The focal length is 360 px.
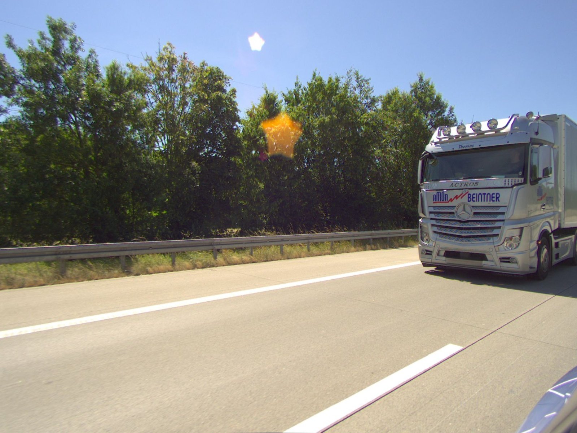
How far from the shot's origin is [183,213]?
48.9ft

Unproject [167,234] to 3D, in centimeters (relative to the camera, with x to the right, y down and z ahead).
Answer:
(-471, 67, 1375)

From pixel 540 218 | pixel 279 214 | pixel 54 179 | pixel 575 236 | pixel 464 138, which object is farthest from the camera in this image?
pixel 279 214

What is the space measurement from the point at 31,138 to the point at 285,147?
1248 centimetres

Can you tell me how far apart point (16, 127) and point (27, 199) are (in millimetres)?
3120

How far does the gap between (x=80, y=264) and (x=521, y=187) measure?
10.2 m

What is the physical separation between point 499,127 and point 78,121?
41.6 ft

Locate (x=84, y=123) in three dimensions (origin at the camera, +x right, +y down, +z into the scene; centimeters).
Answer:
(-715, -312, 1218)

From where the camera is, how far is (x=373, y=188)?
88.0 feet

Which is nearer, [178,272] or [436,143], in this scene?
[178,272]

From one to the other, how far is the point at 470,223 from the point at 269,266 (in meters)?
5.10

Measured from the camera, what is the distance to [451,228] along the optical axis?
8.93 m

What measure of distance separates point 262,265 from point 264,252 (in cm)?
203

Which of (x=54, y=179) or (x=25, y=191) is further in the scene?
(x=54, y=179)

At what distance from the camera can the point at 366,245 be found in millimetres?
15093

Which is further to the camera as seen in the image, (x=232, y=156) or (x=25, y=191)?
(x=232, y=156)

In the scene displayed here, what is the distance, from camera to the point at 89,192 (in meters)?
11.6

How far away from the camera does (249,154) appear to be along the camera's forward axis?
1976 cm

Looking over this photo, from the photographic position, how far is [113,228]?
12.2m

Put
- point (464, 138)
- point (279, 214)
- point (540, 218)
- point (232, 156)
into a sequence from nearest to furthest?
point (540, 218), point (464, 138), point (279, 214), point (232, 156)

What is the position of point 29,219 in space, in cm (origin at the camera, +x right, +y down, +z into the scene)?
(-832, 8, 1112)

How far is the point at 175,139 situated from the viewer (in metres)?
14.7

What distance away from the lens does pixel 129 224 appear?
44.5 feet
